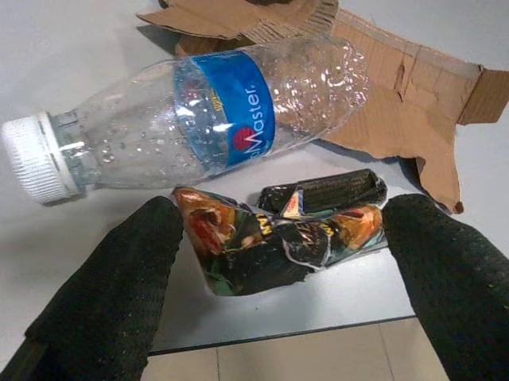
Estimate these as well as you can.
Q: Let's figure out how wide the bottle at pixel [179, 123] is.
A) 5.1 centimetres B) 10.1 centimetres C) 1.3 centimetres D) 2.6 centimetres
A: A
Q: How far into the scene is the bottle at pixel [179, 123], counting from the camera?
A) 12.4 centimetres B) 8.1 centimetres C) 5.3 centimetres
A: A
